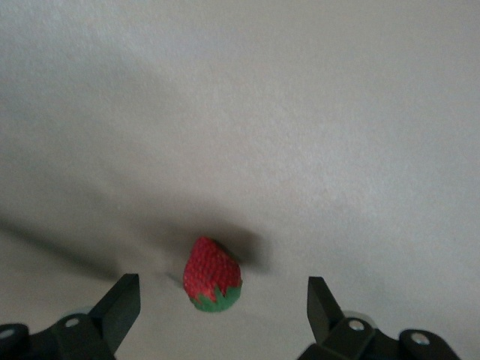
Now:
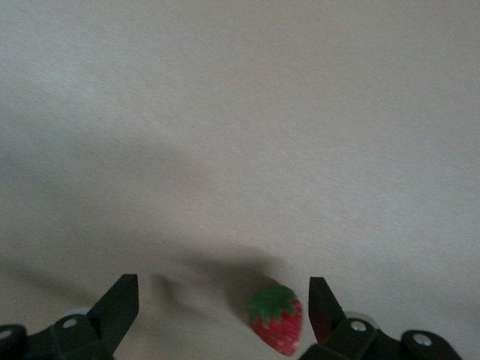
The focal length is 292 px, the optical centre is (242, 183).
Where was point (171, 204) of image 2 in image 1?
[145, 163]
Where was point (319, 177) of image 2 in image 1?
[306, 153]
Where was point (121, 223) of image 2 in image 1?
[88, 178]
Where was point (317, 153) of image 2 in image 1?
[308, 127]
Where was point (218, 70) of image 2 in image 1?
[213, 16]
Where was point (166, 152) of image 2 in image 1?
[143, 105]
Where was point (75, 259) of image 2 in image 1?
[33, 211]
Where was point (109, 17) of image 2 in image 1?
out of view
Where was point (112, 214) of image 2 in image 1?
[78, 167]
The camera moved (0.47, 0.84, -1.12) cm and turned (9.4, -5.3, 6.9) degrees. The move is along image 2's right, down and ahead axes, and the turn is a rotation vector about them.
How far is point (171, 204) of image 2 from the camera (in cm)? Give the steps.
Match in image 1: (145, 163)
Lens distortion: small
Corrected for the turn = (145, 163) rotated by (-9.4, 5.3, -6.9) degrees = (175, 221)
Parallax in y = 221 - 204 = 17 px
Pixels from centre = 221 - 183 = 38 px
Depth = (focal length · move down - pixels from centre · move ahead) / parallax = (292 · 0.84 - 38 · (-1.12)) / 17 = (245.28 - (-42.56)) / 17 = 287.84 / 17 = 16.9 cm
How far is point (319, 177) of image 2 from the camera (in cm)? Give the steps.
Match in image 1: (306, 153)
Lens distortion: small
Corrected for the turn = (306, 153) rotated by (-9.4, 5.3, -6.9) degrees = (333, 192)
Parallax in y = 192 - 177 = 15 px
Pixels from centre = 192 - 183 = 9 px
Depth = (focal length · move down - pixels from centre · move ahead) / parallax = (292 · 0.84 - 9 · (-1.12)) / 15 = (245.28 - (-10.08)) / 15 = 255.36 / 15 = 17.0 cm
